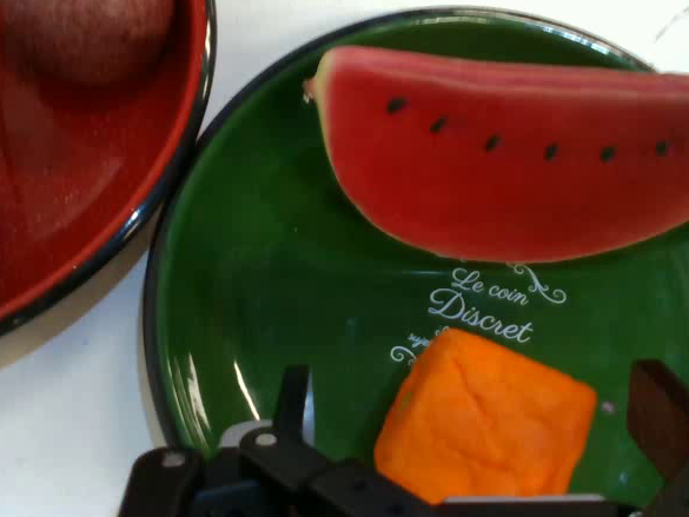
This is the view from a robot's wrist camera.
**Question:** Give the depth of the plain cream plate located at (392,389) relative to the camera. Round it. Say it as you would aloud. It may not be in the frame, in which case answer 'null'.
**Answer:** null

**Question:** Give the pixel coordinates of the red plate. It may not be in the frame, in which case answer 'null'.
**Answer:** (77,201)

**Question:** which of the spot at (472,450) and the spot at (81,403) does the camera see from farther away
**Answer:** The spot at (81,403)

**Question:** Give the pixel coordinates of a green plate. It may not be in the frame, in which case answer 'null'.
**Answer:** (264,284)

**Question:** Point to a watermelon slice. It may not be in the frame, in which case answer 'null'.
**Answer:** (512,173)

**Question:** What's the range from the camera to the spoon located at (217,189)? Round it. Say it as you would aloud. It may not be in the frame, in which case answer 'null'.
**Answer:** null

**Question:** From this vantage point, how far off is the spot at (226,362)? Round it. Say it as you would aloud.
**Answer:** Ten inches

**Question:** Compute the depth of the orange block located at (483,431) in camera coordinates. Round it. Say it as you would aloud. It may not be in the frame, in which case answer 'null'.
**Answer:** Eight inches

